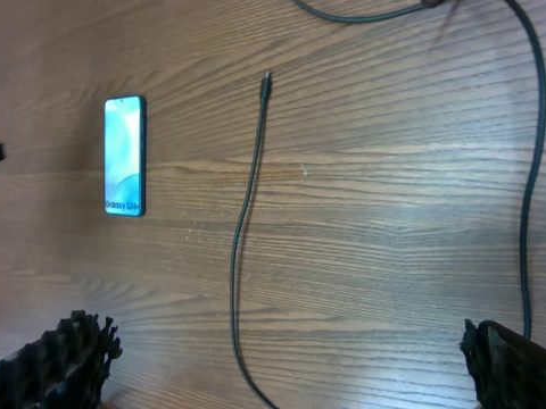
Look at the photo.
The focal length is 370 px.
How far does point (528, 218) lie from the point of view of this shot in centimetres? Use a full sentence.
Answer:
The distance between the lens and point (528, 218) is 27.3 cm.
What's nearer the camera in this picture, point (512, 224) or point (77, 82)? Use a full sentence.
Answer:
Between point (512, 224) and point (77, 82), the lens is nearest to point (512, 224).
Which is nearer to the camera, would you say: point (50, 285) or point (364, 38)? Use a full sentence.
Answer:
Of point (50, 285) and point (364, 38), the one in front from the camera's view is point (364, 38).
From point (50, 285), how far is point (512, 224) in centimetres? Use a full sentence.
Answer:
The 3D distance between point (50, 285) and point (512, 224) comes to 66.3 cm.
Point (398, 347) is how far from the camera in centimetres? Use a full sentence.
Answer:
From where the picture was taken, point (398, 347) is about 33.0 cm away.
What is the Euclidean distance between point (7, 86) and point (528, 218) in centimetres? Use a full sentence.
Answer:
The Euclidean distance from point (7, 86) to point (528, 218) measures 80.0 cm.
